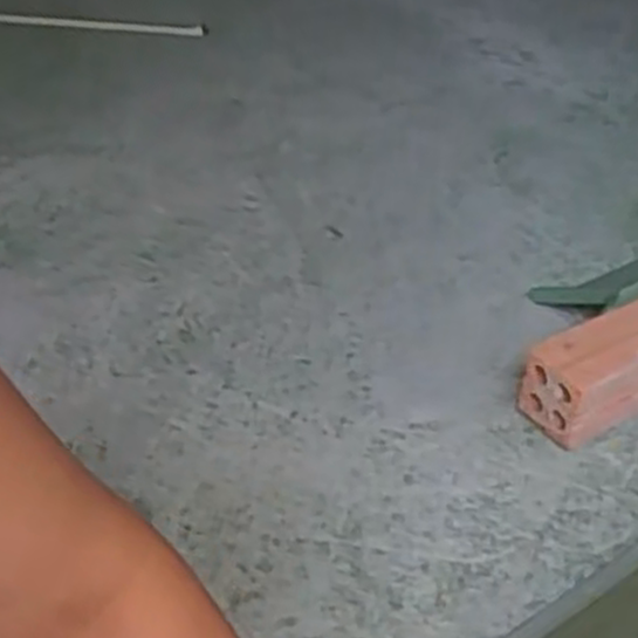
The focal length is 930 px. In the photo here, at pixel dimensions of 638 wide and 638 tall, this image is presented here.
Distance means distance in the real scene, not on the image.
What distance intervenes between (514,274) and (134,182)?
0.616 metres

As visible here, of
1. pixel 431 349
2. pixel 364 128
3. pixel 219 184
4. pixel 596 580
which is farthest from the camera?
pixel 364 128

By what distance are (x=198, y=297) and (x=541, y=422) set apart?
0.430 meters

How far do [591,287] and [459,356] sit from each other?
7.10 inches

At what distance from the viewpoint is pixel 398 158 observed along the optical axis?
144.0 centimetres

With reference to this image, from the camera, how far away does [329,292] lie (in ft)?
3.604

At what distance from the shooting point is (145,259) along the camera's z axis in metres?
1.161

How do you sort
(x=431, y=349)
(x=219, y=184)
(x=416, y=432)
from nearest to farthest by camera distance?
(x=416, y=432), (x=431, y=349), (x=219, y=184)

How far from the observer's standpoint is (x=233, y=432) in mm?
910

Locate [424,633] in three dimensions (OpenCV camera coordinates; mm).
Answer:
(81, 242, 715)

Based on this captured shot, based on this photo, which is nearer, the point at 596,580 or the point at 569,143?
the point at 596,580

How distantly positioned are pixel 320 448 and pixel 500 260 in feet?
1.348

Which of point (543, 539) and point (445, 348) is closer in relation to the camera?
point (543, 539)

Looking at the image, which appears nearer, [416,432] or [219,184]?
[416,432]

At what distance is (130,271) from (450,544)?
1.825ft

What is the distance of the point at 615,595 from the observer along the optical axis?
0.731 m

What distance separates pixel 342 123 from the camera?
1.532 metres

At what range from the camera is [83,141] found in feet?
5.139

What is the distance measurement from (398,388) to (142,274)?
0.375 metres

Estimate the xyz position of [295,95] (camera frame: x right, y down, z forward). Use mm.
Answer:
(-42, -401, 1657)

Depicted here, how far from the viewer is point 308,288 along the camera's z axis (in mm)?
1107

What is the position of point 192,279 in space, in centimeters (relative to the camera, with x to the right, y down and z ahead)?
(-15.2, -4.8, 112.8)

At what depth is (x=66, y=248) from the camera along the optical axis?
4.042 ft
